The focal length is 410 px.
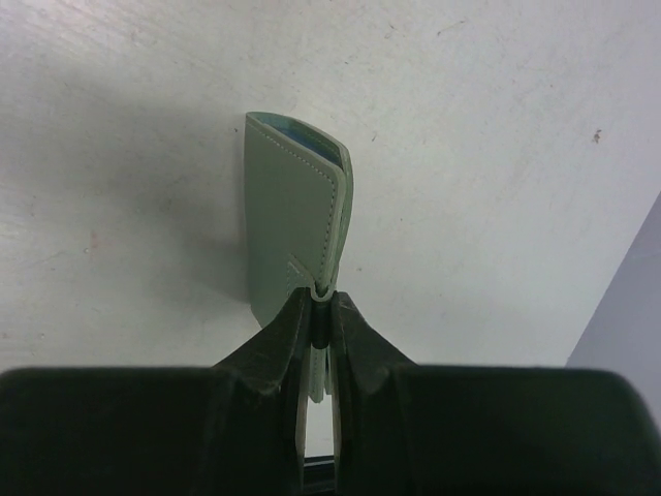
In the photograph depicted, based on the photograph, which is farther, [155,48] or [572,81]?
[572,81]

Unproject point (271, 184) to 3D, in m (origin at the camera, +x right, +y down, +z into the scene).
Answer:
(-0.022, -0.024, 0.160)

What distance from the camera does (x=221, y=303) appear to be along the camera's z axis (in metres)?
0.214

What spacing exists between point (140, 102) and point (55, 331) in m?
0.105

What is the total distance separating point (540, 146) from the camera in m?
0.310

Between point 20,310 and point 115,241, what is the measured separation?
0.151 feet

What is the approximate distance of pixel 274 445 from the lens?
0.056m

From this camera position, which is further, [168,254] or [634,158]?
[634,158]

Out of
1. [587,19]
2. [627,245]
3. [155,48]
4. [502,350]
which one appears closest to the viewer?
[155,48]

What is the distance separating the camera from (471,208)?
0.961 feet

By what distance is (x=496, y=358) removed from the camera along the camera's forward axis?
391 mm

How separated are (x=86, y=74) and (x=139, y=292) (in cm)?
9.4

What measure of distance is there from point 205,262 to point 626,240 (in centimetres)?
47.5

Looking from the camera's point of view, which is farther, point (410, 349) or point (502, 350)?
point (502, 350)

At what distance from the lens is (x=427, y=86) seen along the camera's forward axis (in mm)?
234

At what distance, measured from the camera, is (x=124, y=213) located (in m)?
0.174

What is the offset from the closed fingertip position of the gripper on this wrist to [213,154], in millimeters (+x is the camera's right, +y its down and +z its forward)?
(-49, -61, 35)

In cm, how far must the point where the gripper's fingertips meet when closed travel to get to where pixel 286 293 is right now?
2.0

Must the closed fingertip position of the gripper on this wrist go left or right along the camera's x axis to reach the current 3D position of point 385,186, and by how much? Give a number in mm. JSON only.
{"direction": "right", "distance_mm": 37}

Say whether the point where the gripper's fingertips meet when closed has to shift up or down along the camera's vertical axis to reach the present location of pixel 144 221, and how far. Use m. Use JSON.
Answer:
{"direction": "up", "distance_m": 0.030}

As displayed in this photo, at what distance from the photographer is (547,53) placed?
27.8 cm

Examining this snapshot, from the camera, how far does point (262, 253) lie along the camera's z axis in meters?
0.185

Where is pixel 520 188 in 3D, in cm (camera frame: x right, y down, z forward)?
(14.9, -4.5, 31.5)

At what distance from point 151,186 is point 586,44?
1.043ft

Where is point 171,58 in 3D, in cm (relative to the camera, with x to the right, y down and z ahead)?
(-6.3, -7.6, 16.3)

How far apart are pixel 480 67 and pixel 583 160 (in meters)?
0.165

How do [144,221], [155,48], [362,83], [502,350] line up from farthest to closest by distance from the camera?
[502,350] → [362,83] → [144,221] → [155,48]
